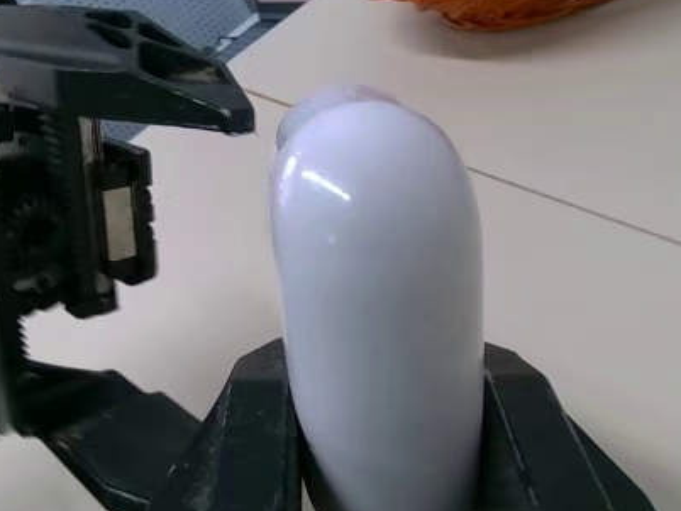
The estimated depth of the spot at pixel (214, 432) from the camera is 6.9 cm.
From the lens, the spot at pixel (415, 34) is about 55.0 cm away.
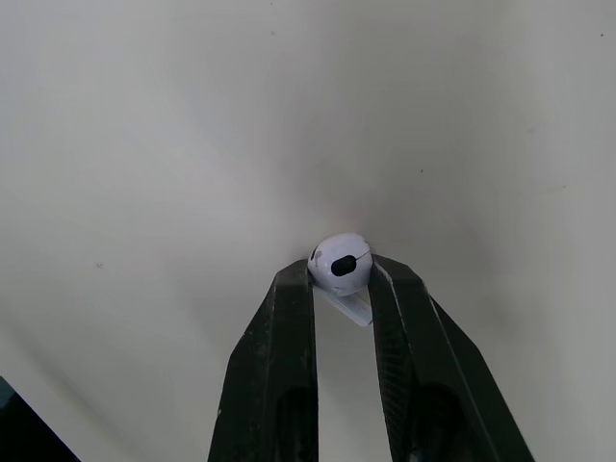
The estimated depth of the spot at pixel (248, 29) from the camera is 8.5 cm.
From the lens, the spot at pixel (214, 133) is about 9.2 cm away.
